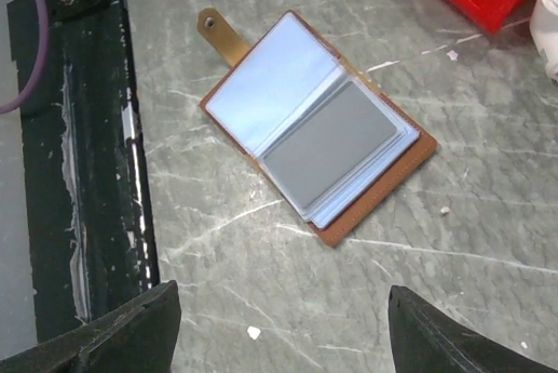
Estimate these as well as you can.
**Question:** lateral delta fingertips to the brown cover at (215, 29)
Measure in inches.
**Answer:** left: 2.4 in

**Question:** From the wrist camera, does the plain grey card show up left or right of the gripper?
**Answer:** right

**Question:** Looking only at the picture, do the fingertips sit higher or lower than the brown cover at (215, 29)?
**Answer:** lower

